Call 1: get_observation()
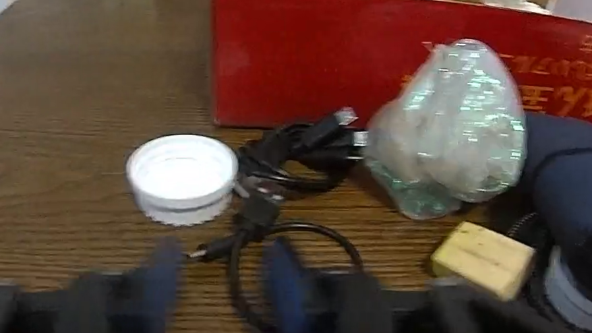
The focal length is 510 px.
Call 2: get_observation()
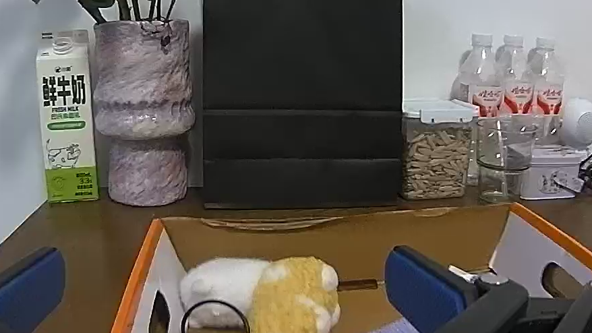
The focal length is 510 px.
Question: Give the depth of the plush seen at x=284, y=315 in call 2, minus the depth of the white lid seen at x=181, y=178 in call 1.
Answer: 112 millimetres

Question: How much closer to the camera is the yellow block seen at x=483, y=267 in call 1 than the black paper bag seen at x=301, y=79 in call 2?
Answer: 475 millimetres

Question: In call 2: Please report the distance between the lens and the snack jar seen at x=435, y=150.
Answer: Approx. 633 millimetres

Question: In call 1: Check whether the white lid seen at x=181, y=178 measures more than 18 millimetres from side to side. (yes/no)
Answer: Yes

